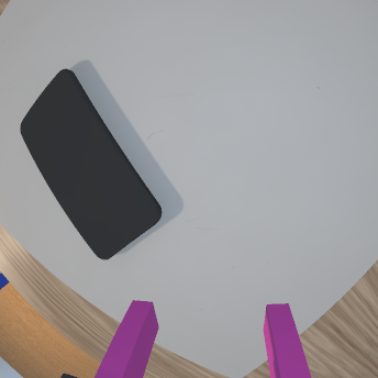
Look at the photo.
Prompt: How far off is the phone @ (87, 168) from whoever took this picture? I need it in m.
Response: Approximately 0.166 m.

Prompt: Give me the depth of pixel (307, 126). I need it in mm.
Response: Maybe 138 mm.

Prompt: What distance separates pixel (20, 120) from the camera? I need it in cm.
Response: About 18.2 cm from the camera.

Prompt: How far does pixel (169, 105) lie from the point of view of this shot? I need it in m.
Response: Somewhere near 0.155 m.

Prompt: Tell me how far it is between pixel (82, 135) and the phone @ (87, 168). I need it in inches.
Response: It's about 1.0 in.

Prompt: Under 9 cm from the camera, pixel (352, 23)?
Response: nope

